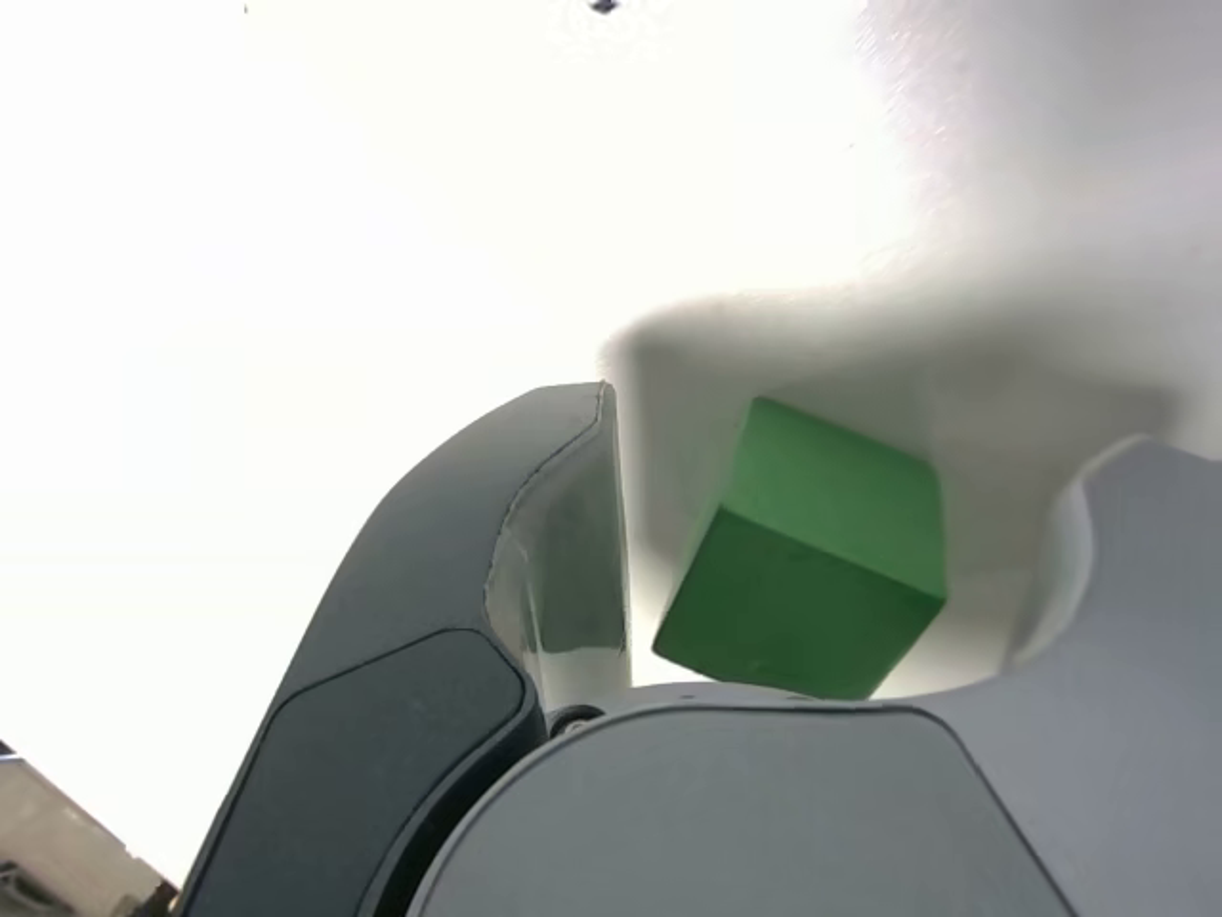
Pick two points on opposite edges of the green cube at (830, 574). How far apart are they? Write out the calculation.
Actual size: about 3.9 cm
Edge pixels: (711, 525), (933, 617)
Size in the image = sqrt((933 - 711)^2 + (617 - 525)^2) = 240 px
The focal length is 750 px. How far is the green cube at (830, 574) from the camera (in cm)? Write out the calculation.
Distance from the camera = focal length * actual size / size in the image = 750 * 3.9 / 240 = 12.2 cm
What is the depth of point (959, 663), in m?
0.175
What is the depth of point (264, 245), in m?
0.171
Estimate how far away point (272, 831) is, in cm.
6.0
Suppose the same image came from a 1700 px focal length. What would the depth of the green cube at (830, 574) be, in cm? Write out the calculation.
Distance from the camera = focal length * actual size / size in the image = 1700 * 3.9 / 240 = 27.6 cm
